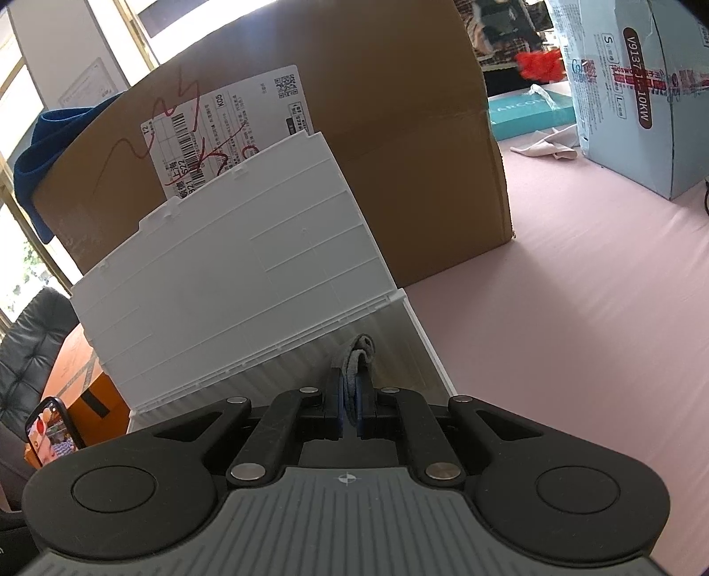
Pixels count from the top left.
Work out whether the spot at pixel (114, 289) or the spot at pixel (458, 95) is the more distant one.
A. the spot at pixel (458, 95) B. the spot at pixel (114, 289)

A

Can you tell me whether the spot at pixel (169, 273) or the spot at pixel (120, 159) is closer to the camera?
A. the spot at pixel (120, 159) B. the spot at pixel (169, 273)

B

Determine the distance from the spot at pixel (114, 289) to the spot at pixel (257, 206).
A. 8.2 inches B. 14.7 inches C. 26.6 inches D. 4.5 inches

D

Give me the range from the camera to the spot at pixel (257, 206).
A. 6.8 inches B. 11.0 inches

A

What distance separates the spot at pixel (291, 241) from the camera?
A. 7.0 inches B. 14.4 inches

A

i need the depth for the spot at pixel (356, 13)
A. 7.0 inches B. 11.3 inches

A

